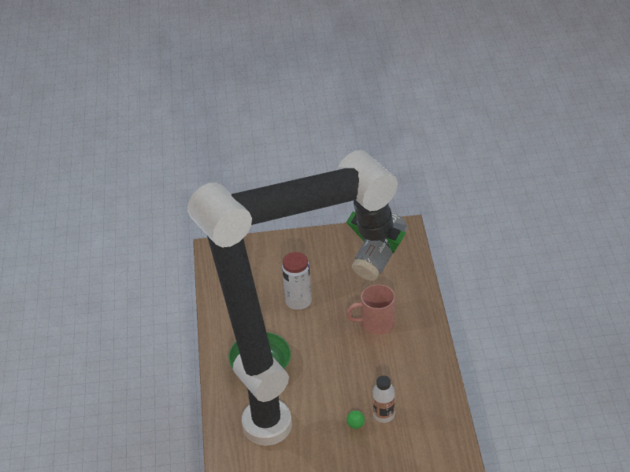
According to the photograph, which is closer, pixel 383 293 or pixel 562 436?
pixel 383 293

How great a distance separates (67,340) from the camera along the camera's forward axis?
3.828 m

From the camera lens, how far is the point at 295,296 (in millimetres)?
2879

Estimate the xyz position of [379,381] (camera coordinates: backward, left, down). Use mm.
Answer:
(-2603, -137, 311)

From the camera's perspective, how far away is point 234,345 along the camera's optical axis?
9.190 feet

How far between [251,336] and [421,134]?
219.9cm

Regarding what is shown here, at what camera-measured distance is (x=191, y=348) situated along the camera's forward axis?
3.780 meters

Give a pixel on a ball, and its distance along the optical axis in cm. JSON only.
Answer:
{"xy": [355, 419], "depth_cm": 263.3}

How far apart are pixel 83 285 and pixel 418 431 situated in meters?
1.692

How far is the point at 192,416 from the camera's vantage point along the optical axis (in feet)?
11.773

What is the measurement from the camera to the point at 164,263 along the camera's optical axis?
405.0 cm

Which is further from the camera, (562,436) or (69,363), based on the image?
(69,363)

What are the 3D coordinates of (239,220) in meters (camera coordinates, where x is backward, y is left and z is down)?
(-2.171, 0.135, -0.027)

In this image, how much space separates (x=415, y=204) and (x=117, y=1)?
5.873 feet

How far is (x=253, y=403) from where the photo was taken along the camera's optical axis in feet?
8.478

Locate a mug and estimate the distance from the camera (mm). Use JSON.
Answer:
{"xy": [376, 309], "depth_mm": 2791}

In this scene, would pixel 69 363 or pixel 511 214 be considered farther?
pixel 511 214

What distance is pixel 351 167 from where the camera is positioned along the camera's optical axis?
2.302 m

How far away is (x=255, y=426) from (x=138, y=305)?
1.373m
